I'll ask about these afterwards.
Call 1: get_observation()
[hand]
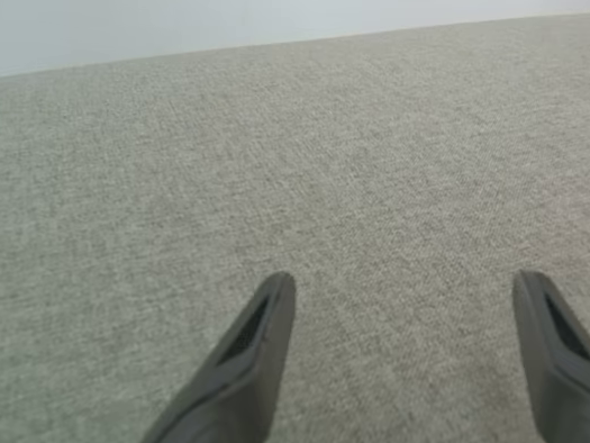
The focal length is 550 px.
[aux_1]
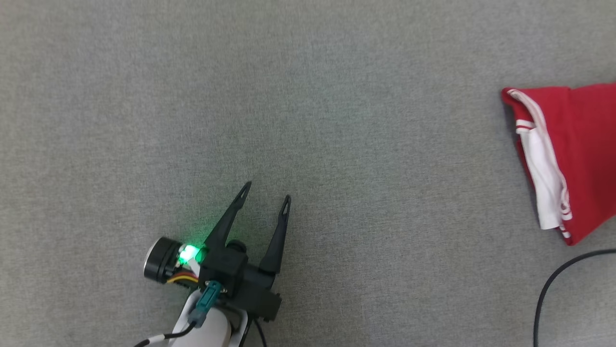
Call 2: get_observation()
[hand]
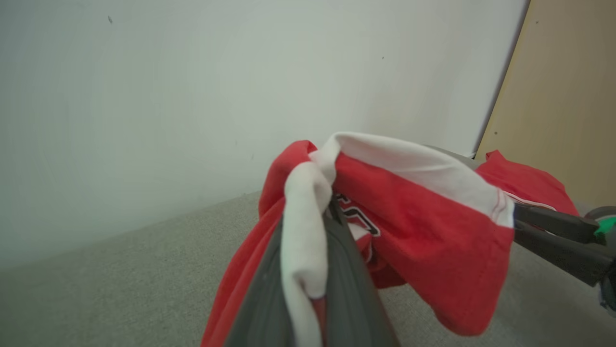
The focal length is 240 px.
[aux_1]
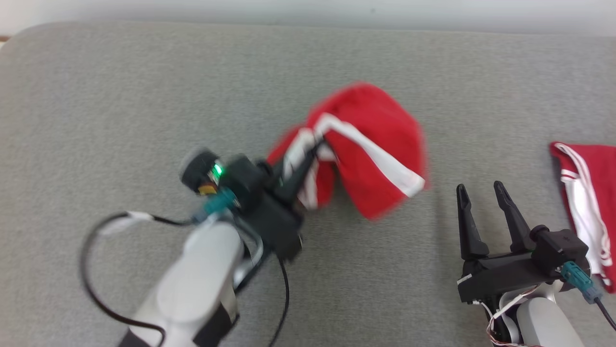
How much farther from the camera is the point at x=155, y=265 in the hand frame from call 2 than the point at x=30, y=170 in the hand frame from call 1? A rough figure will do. 4 cm
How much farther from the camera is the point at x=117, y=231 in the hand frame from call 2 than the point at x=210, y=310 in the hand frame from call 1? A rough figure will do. 28 cm
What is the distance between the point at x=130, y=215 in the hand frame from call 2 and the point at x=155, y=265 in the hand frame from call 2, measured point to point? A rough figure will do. Around 25 cm
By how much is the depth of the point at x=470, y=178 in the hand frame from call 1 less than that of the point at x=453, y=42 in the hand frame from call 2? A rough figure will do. 65 cm
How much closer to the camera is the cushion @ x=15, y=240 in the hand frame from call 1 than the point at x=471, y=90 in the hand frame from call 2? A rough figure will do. 86 cm
